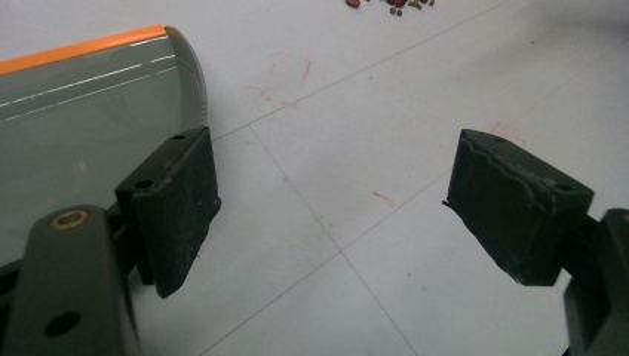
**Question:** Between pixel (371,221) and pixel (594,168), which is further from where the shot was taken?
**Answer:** pixel (594,168)

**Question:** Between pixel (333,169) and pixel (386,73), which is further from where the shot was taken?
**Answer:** pixel (386,73)

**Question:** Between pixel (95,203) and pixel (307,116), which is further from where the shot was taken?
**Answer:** pixel (307,116)

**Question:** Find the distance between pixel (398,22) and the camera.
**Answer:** about 258 millimeters

